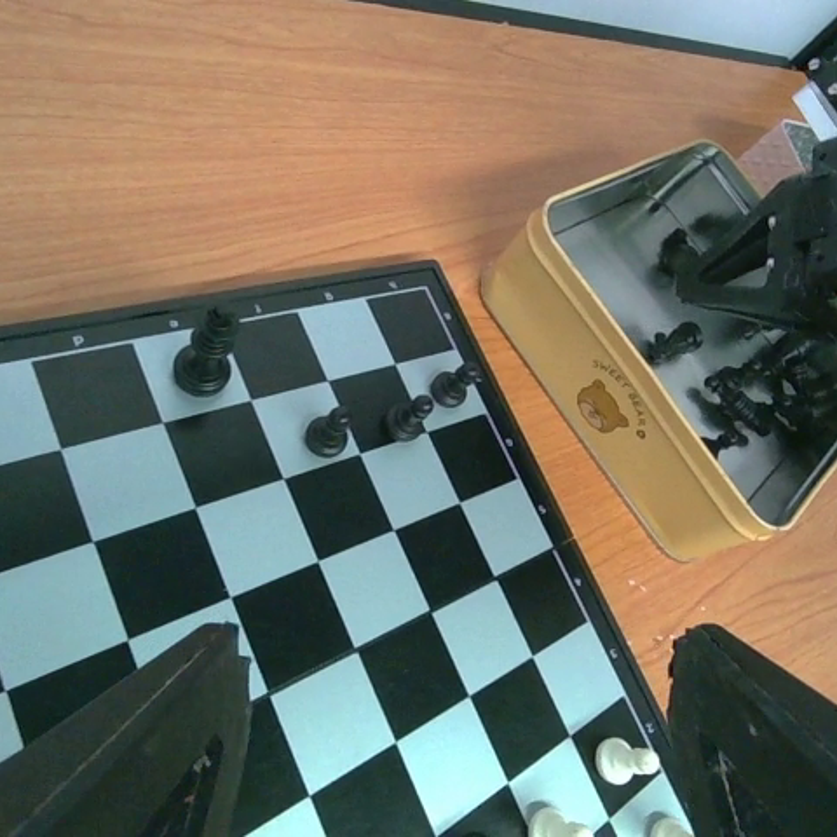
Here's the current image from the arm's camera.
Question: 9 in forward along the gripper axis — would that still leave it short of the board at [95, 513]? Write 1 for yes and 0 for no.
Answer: 0

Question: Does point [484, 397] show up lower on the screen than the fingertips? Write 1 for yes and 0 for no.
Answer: 0

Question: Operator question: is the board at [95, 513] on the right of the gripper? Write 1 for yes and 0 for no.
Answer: 0

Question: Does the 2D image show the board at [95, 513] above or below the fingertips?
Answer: above

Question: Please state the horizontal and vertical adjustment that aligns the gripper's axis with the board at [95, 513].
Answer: left: 4.4 in and down: 1.7 in

